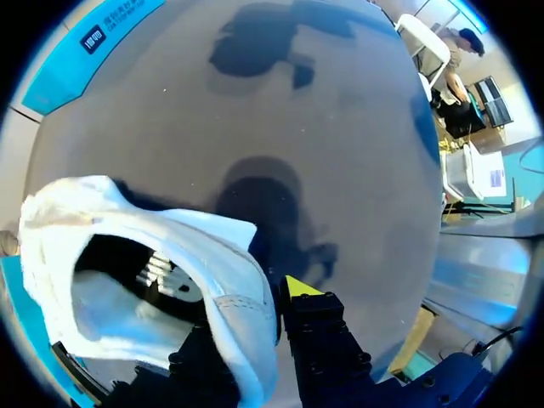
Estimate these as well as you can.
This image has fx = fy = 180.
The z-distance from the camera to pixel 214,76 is 15.5 cm.
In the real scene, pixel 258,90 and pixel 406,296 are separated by 30.9 cm, point to point.
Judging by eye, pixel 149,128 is 14.7 cm from the camera.
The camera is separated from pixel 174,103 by 15.0 cm.
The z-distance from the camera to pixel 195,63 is 15.4 cm.
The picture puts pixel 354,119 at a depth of 16.7 cm.
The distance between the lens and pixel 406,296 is 16.7 cm.
